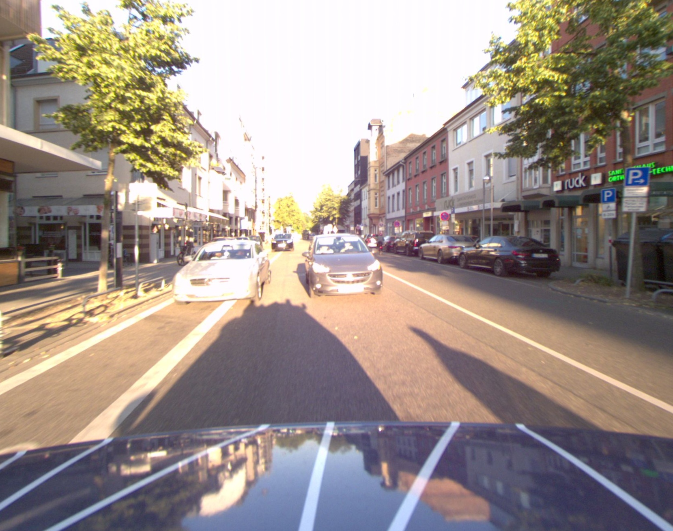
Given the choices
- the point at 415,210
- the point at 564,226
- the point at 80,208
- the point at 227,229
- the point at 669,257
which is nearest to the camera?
the point at 669,257

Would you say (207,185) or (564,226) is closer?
(564,226)

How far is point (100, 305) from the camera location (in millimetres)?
8580

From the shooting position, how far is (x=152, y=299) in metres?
9.77

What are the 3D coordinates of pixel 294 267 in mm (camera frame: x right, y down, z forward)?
(-1952, 74, 17094)

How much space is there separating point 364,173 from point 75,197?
5459cm

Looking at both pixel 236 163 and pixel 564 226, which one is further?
pixel 236 163

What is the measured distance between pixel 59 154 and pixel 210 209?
2477cm

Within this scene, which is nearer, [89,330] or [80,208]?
[89,330]

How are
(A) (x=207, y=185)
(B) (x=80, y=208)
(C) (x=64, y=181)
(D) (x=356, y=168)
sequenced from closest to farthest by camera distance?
(B) (x=80, y=208) < (C) (x=64, y=181) < (A) (x=207, y=185) < (D) (x=356, y=168)

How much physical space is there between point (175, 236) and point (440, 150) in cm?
2147

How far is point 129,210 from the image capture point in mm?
9689

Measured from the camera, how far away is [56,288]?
37.0 feet

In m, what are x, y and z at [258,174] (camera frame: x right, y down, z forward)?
(-14.74, -17.30, 68.27)

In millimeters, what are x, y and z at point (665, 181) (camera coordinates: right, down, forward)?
(10259, -2643, 11485)

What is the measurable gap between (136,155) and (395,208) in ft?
126

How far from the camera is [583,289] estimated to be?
1032 cm

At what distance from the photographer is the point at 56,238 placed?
20.9 metres

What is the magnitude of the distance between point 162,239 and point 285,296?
54.6 ft

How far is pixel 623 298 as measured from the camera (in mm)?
9097

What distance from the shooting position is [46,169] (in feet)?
36.6

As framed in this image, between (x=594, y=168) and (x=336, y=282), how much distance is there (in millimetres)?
12454

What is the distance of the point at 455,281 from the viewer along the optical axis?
1207 centimetres
